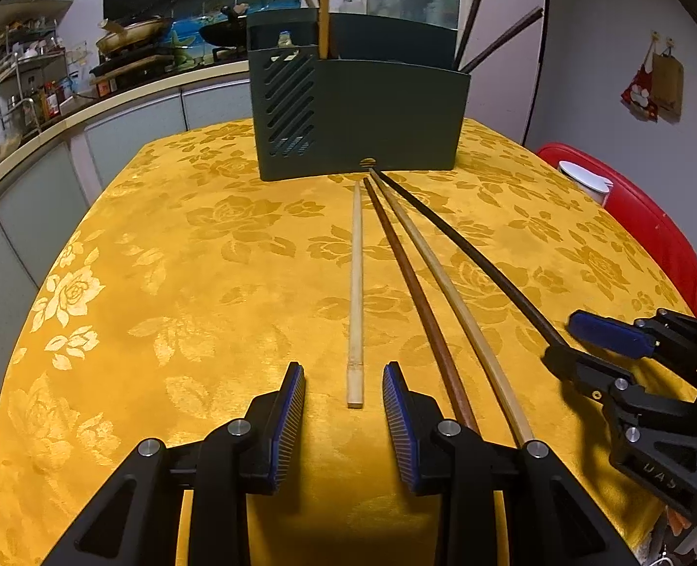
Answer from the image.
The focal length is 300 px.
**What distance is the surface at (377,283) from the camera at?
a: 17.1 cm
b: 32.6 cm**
a

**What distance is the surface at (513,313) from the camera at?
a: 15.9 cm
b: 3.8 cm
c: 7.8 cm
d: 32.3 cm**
a

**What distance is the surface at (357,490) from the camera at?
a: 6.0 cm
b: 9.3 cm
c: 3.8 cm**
b

